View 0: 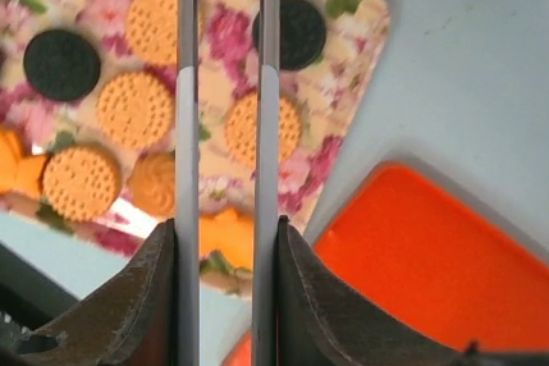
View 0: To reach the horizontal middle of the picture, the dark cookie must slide right.
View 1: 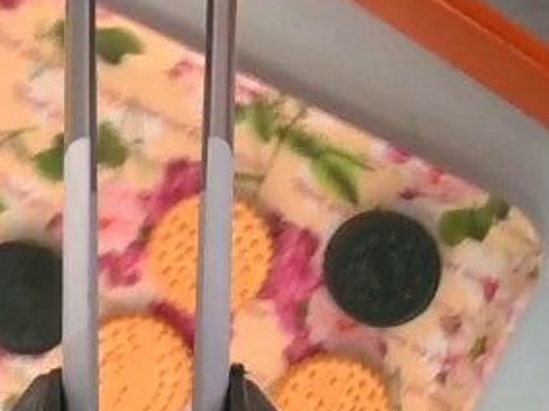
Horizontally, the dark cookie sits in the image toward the right.
